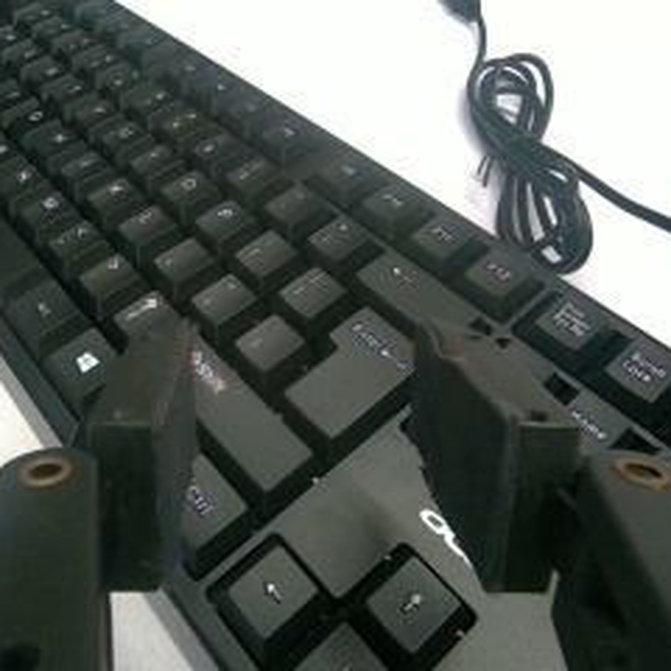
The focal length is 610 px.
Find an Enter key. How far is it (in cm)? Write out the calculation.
Position in the image: (348, 398)
Opposite edges: (325, 361), (387, 417)
Span in pixels = √((387 - 325)² + (417 - 361)²) = 84 px
Physical span ≈ 2.0 cm
Distance from the camera = focal length · physical span / span in pixels = 610 · 2.0 / 84 = 14.5 cm
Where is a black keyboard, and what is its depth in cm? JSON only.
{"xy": [127, 197], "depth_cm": 18.9}
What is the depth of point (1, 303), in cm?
17.2
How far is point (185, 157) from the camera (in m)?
0.205
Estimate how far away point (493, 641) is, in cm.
11.4
